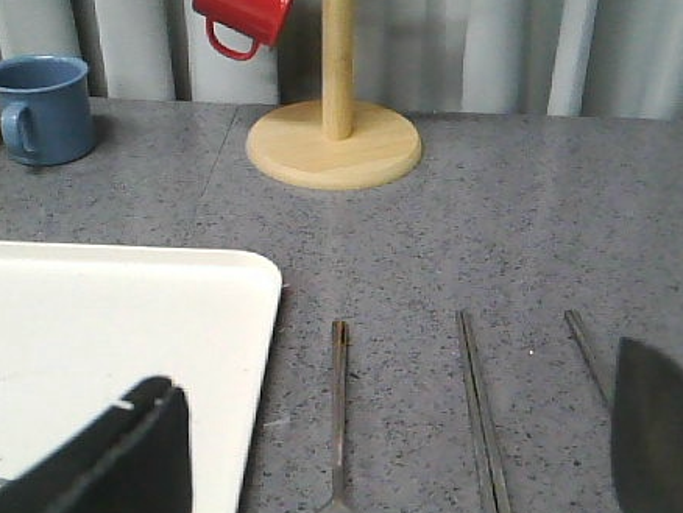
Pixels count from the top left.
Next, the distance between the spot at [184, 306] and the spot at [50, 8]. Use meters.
0.379m
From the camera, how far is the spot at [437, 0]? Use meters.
0.685m
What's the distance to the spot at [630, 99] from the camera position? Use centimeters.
72.1cm
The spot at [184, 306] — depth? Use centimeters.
48.0cm
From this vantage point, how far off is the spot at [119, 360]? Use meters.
0.441m
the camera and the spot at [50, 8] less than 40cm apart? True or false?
False
